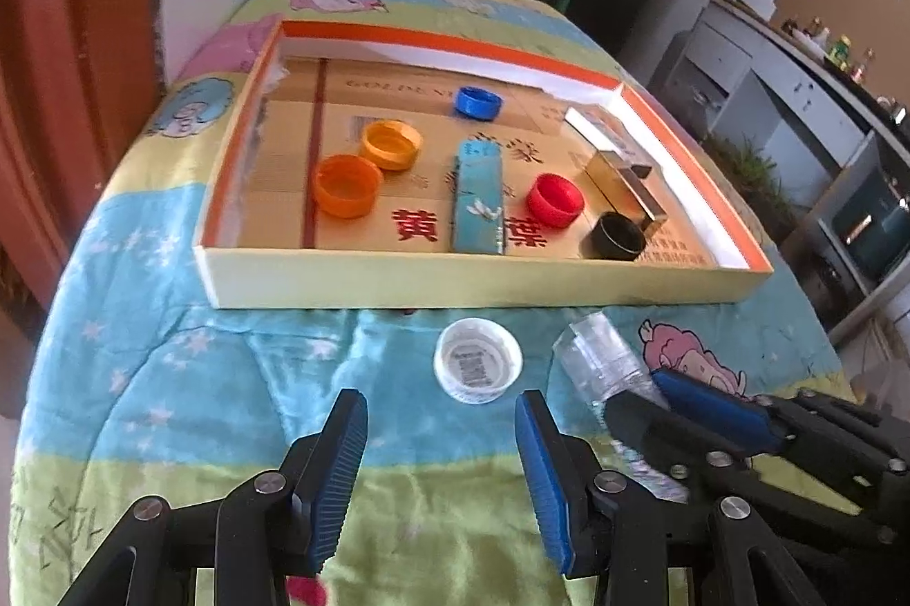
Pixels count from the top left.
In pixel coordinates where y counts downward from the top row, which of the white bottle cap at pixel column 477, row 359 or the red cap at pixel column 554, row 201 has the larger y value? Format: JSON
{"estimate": "the white bottle cap"}
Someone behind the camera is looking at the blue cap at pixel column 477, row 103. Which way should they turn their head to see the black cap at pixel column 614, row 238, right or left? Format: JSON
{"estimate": "right"}
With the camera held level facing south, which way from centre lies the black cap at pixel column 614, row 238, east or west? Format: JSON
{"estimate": "west"}
